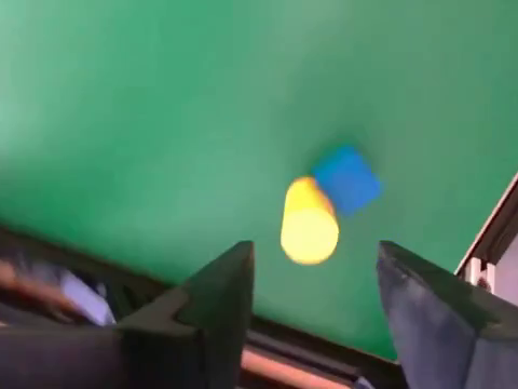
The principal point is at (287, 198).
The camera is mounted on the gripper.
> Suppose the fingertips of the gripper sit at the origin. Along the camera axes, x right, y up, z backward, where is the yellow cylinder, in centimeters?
(0.2, 0.1, -7.3)
